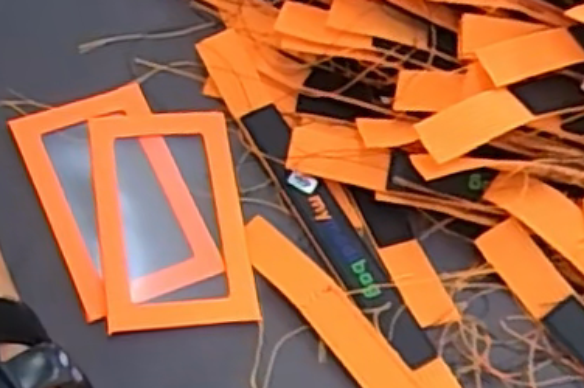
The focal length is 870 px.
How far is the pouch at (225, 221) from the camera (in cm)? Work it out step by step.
Edge pixels: (160, 114), (182, 327)
Real span ≈ 9.4 cm
Span in pixels = √((182 - 160)² + (327 - 114)²) = 214 px
Depth = focal length × real span / span in pixels = 870 × 9.4 / 214 = 38.2 cm
